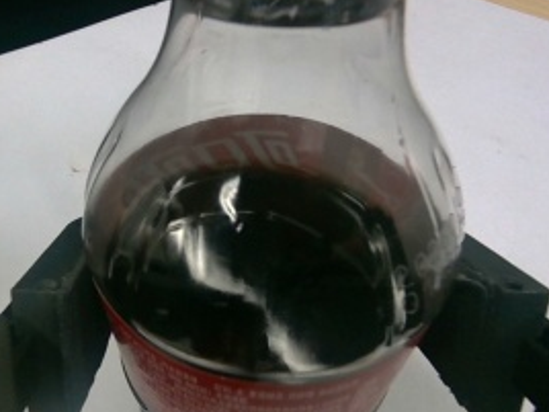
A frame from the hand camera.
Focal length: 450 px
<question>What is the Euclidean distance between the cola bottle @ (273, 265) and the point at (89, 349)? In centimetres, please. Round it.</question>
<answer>Approximately 4 centimetres.</answer>
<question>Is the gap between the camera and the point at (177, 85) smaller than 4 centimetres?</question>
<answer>No</answer>
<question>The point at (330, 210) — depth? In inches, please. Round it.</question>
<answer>Depth: 3 inches.</answer>
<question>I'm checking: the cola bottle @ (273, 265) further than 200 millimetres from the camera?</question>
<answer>No</answer>
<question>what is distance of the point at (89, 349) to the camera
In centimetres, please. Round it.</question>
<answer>It's roughly 8 centimetres from the lens.</answer>
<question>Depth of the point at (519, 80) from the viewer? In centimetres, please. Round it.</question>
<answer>It's about 35 centimetres away.</answer>
